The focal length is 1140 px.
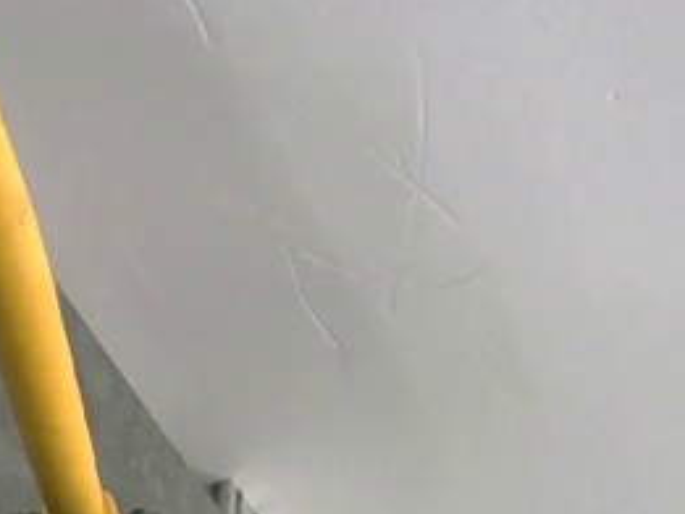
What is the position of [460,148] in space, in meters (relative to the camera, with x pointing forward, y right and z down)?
(0.766, 0.070, -0.068)

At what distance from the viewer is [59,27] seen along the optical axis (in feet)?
2.297

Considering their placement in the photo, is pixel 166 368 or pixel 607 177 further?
pixel 166 368

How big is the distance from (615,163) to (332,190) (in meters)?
0.177

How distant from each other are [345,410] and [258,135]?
0.248 metres

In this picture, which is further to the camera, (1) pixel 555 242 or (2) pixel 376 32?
(1) pixel 555 242

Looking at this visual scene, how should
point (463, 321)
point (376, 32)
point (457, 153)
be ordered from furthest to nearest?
point (463, 321)
point (457, 153)
point (376, 32)

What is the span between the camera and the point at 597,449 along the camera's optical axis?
92.2cm

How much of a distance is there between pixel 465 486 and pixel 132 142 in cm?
40.2

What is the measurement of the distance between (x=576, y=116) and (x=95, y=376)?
0.350 m

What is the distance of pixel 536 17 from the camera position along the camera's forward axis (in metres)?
0.720

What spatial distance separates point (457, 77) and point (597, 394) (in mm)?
285

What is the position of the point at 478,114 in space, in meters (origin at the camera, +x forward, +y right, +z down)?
(0.754, 0.080, -0.087)

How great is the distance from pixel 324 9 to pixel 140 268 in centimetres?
22.4

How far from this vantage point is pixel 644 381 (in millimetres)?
883

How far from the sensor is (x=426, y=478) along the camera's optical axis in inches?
36.85

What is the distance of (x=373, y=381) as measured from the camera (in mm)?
876

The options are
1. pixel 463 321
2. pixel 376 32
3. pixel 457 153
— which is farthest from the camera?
pixel 463 321

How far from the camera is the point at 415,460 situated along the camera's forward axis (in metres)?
0.923

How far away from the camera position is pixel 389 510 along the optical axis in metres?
0.954

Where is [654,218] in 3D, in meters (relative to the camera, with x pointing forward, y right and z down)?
(0.804, 0.197, -0.022)

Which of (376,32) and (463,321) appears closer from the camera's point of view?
(376,32)

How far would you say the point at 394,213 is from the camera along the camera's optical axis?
793 mm
